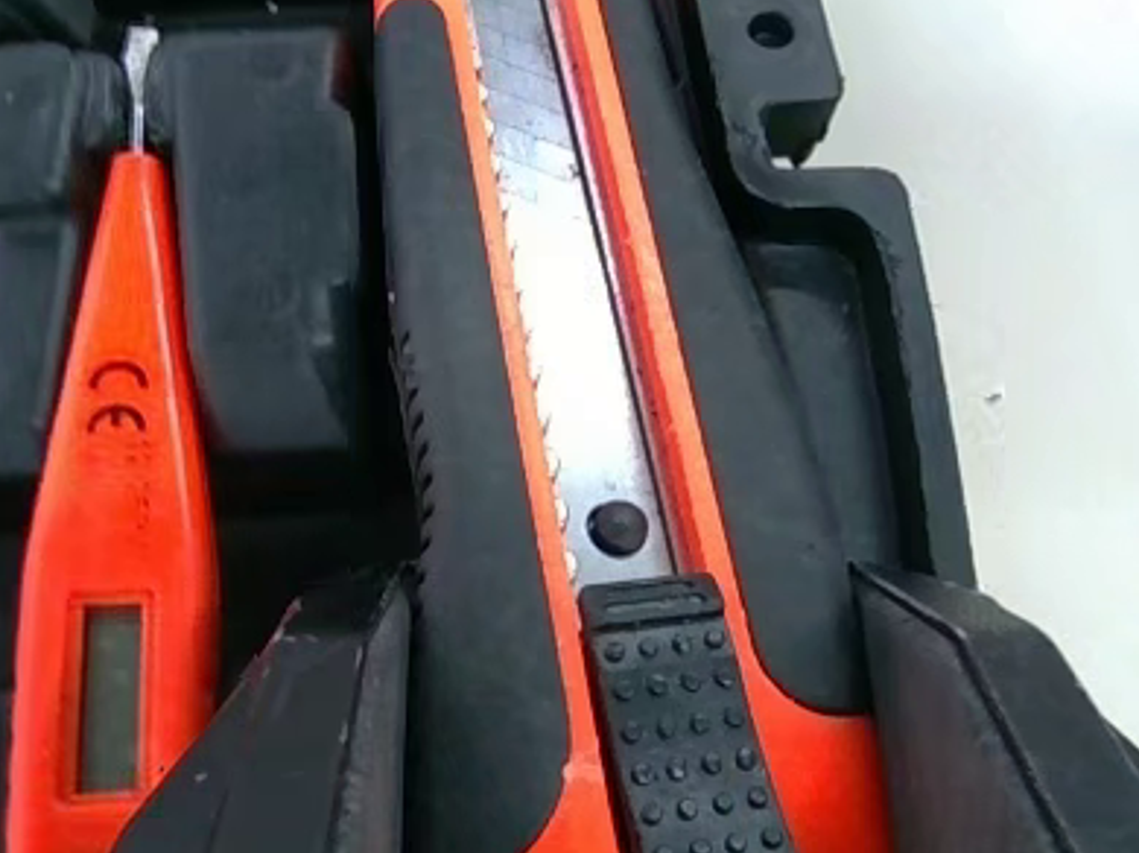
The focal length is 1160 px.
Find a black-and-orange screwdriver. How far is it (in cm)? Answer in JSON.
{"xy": [118, 603], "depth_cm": 10.2}
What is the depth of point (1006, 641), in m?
0.08
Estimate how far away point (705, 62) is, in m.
0.12
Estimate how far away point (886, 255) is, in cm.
10.9
